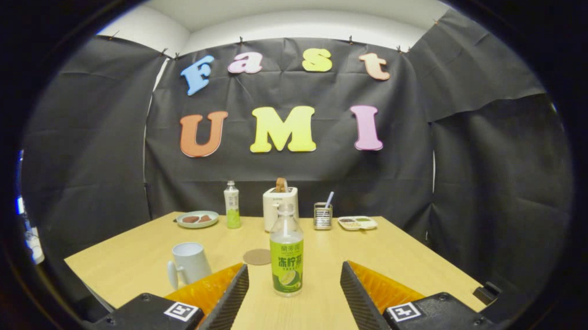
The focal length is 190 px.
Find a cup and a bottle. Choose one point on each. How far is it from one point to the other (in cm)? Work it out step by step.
Cup: pixel (187, 252), depth ≈ 32.7 cm
Bottle: pixel (285, 233), depth ≈ 30.6 cm
Gap in the image plane ≈ 22.3 cm
Depth gap = 32.7 - 30.6 = 2.1 cm
Distance = √(gap in the image plane² + depth gap²) = √(22.3² + 2.1²) = 22.4 cm
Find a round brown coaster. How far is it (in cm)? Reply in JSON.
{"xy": [257, 256], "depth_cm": 48.7}
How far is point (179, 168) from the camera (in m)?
0.95
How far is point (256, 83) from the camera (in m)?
0.94
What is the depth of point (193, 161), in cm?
95.8
